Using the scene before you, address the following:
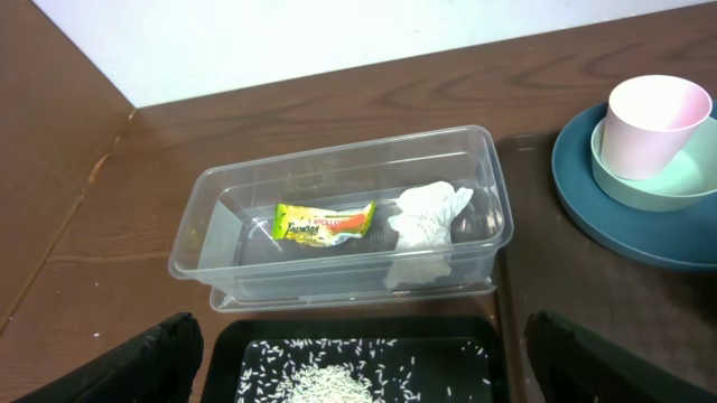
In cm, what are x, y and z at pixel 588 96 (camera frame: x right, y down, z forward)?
(29.6, -13.7, 46.9)

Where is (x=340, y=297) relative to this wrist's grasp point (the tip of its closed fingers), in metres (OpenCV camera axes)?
(-0.022, 0.067, 0.291)

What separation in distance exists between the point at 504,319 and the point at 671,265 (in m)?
0.142

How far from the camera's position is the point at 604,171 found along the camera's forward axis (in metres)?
0.359

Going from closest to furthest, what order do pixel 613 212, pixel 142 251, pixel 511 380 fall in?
pixel 511 380, pixel 613 212, pixel 142 251

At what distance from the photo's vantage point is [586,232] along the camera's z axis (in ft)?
1.179

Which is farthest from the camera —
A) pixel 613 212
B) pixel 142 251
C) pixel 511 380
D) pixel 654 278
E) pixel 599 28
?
pixel 599 28

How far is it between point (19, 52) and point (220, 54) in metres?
0.284

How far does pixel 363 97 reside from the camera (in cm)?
58.0

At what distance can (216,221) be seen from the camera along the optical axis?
41.6 centimetres

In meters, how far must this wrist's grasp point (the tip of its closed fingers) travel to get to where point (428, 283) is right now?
0.276

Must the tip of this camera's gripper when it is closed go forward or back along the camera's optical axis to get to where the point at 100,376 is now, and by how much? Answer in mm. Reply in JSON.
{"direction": "back", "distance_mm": 33}

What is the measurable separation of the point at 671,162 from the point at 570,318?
20.4 cm

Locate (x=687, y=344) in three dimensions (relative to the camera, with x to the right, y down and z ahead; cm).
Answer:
(26.7, 11.7, 29.6)

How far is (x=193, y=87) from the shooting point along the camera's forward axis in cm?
68.8

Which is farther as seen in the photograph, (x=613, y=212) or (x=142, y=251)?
(x=142, y=251)

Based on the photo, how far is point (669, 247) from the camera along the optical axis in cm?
33.8

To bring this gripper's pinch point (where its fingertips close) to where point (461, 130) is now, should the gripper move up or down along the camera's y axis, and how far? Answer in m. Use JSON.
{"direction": "up", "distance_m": 0.103}

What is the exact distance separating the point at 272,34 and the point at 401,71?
0.718ft

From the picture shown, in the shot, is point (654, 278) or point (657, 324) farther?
point (654, 278)

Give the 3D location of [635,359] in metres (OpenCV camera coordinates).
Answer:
(0.050, 0.029, 0.065)

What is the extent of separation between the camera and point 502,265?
0.367m

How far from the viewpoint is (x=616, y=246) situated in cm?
33.2

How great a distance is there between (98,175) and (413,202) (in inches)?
22.68

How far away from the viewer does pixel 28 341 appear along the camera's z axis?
463 millimetres

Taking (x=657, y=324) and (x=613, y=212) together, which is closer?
(x=657, y=324)

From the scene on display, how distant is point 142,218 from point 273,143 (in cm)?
22.7
